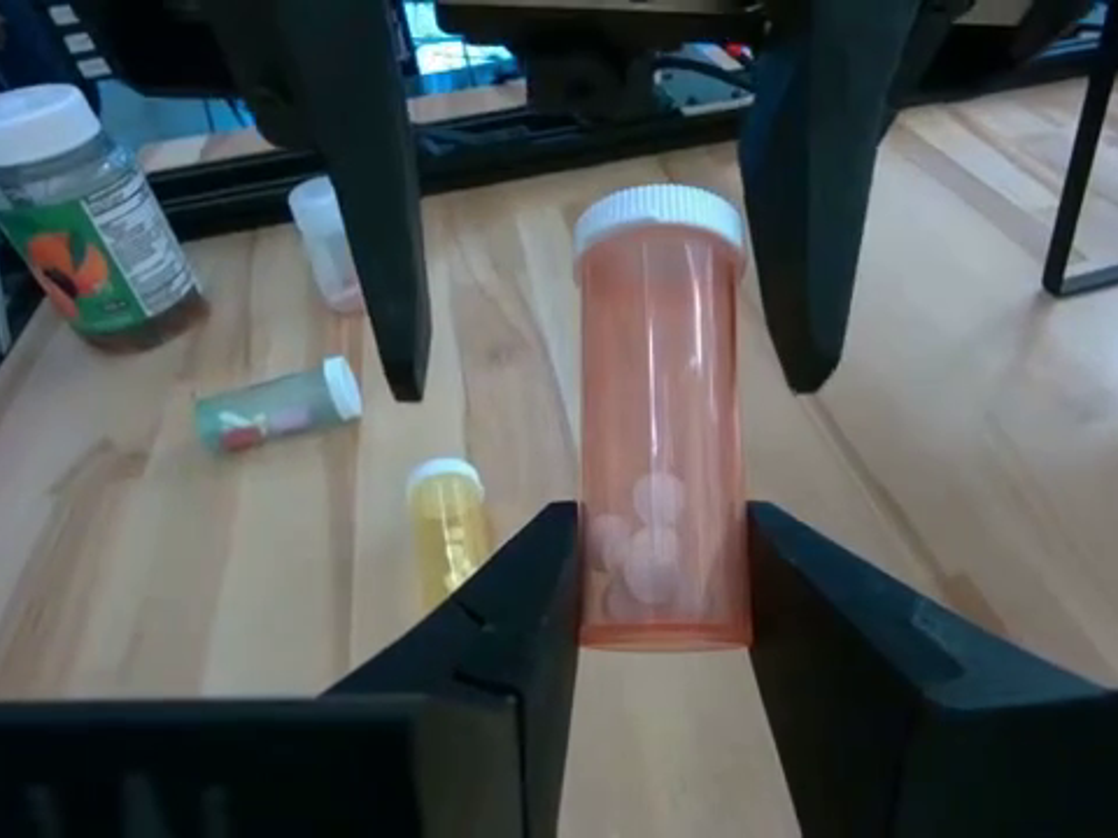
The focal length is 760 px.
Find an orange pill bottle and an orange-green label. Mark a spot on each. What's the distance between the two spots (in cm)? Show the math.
Orange pill bottle: at (660, 476), depth: about 9.2 cm
Orange-green label: at (73, 210), depth: about 33.0 cm
Difference across the image: about 26.0 cm
Depth difference = 33.0 - 9.2 = 23.8 cm
Straight-line distance = sqrt(difference across the image^2 + depth difference^2) = sqrt(26.0^2 + 23.8^2) = 35.2 cm
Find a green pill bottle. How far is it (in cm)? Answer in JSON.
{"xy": [278, 406], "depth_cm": 31.3}
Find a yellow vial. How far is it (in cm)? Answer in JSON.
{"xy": [443, 517], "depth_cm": 26.0}
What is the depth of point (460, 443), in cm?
30.8
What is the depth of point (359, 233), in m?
0.10
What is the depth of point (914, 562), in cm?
24.5
